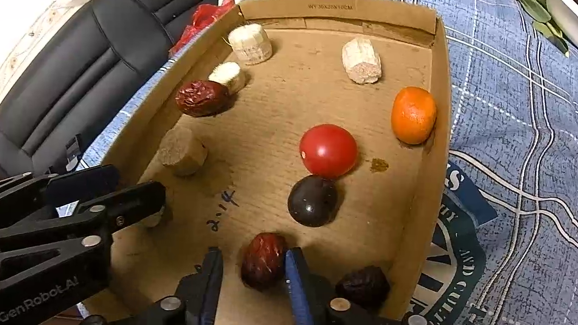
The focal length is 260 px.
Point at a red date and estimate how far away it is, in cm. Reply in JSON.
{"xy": [263, 260], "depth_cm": 12.4}
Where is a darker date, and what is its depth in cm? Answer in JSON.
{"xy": [363, 287], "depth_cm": 10.5}
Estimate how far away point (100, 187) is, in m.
0.154
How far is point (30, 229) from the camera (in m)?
0.074
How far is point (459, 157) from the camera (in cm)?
12.2
